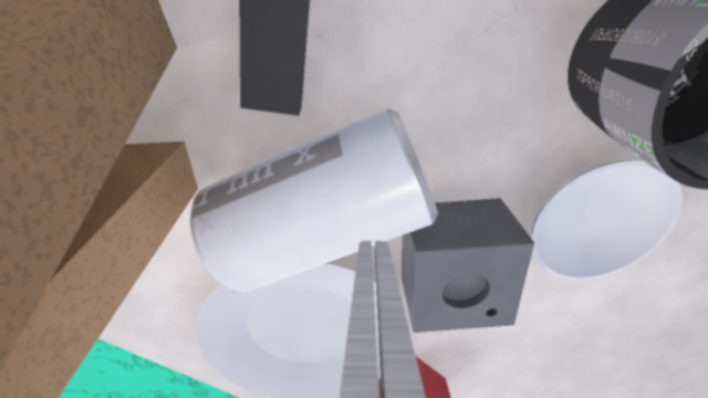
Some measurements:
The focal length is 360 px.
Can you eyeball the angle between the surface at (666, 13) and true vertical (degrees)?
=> 3
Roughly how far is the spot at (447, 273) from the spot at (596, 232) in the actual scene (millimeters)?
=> 130
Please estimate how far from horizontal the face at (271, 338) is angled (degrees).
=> 0
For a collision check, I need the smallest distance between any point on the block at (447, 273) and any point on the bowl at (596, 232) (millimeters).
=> 12
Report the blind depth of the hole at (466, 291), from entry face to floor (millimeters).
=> 7
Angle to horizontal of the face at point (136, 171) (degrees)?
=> 90
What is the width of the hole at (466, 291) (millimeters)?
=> 30
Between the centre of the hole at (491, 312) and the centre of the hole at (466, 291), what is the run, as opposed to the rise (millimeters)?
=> 28
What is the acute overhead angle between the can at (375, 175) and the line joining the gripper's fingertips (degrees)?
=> 24
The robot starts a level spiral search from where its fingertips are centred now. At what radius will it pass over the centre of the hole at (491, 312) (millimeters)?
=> 146
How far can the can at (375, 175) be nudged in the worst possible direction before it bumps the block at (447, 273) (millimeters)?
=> 10
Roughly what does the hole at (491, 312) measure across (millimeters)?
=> 8
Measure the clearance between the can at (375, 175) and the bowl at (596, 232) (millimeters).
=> 72
